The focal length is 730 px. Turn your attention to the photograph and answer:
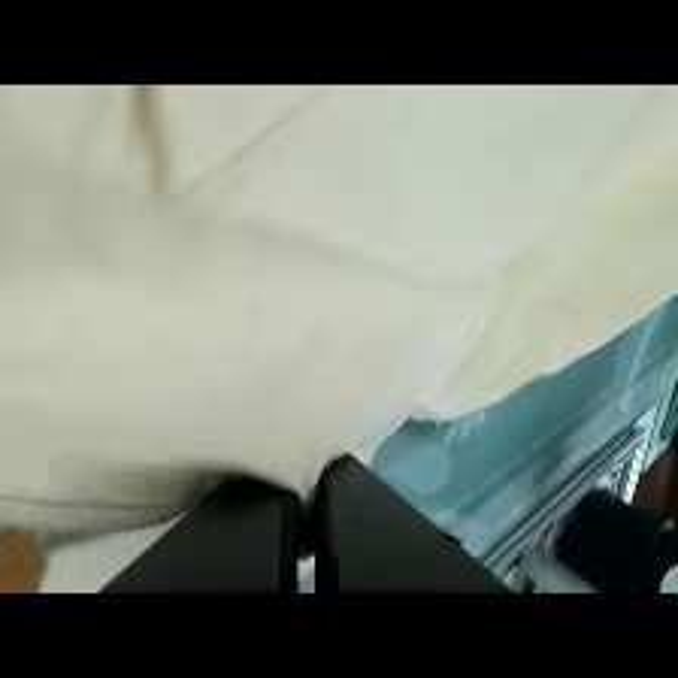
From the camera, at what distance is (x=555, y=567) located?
714 millimetres

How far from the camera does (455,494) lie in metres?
0.470

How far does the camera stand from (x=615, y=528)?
70.7 cm

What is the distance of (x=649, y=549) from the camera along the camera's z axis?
26.90 inches

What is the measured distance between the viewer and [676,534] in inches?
26.64

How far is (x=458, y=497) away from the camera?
1.557 feet
